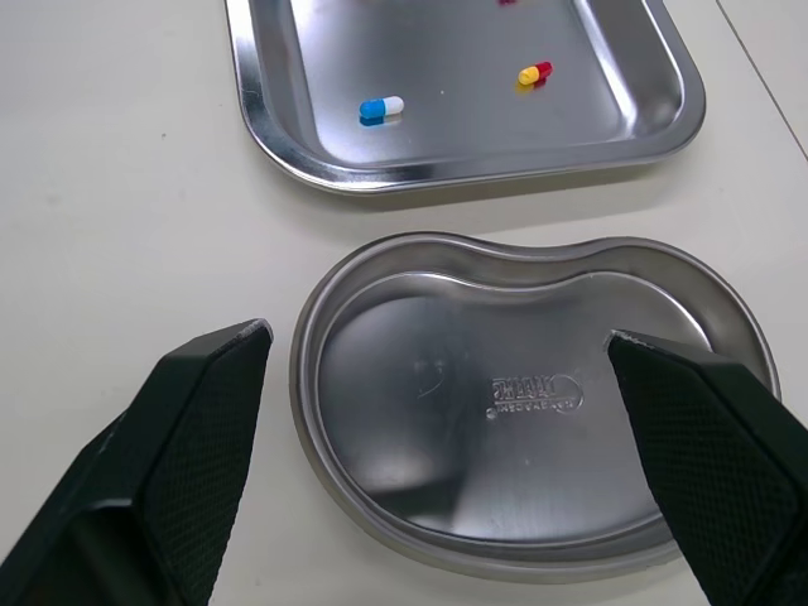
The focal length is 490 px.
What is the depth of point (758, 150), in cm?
23.9
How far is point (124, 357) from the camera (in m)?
0.170
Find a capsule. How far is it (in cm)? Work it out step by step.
Position in the image: (376, 107)
Edge pixels: (360, 111), (403, 104)
Size in the image = sqrt((403 - 360)^2 + (111 - 104)^2) = 44 px
Physical size: about 2.0 cm
Depth = focal length * physical size / size in the image = 490 * 2.0 / 44 = 22.3 cm
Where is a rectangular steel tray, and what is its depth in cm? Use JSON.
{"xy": [621, 100], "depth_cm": 24.4}
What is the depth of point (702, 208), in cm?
22.1
